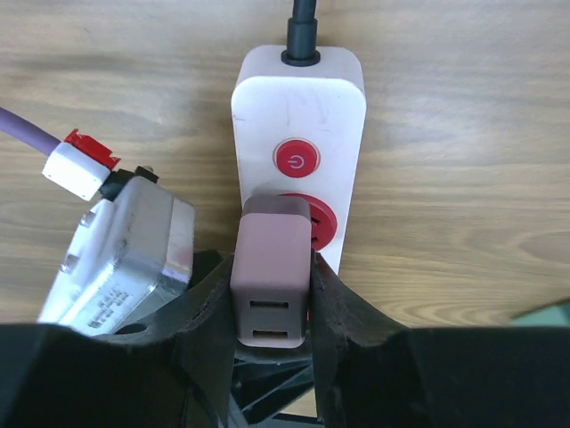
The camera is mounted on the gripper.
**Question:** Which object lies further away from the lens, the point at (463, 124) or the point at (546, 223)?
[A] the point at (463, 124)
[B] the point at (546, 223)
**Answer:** [B]

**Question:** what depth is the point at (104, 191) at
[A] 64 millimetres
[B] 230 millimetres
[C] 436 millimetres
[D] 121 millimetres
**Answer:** [D]

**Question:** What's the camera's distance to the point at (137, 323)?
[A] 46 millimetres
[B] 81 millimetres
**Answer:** [B]

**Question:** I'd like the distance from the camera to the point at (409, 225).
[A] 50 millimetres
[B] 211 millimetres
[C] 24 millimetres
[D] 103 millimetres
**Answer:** [B]

